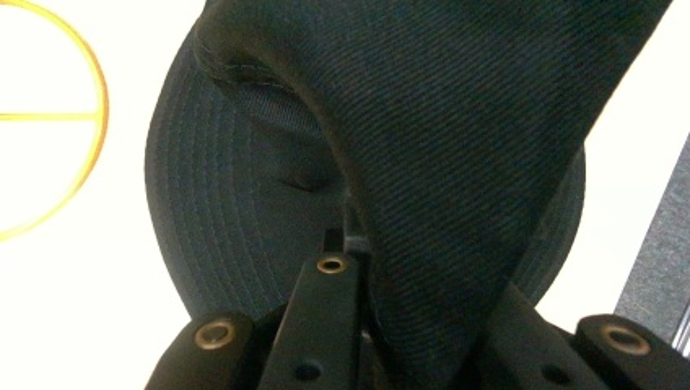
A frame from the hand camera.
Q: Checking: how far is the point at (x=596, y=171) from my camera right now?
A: 233 mm.
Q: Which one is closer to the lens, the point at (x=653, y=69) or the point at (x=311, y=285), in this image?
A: The point at (x=311, y=285).
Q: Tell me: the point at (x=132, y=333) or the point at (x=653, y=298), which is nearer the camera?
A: The point at (x=132, y=333).
